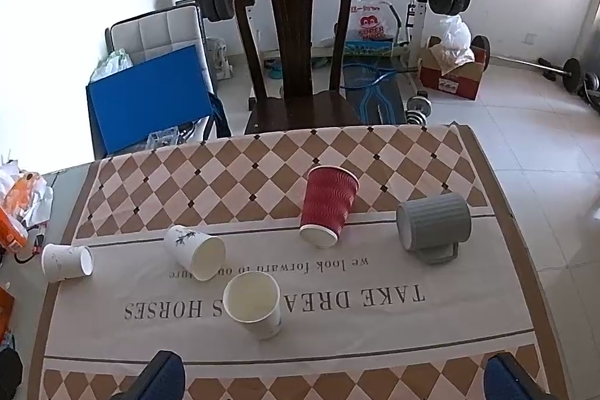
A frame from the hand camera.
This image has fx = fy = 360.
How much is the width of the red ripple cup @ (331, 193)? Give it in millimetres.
76 mm

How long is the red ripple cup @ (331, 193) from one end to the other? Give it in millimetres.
133 mm

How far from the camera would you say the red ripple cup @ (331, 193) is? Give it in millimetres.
580 mm

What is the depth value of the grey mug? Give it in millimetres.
547 mm

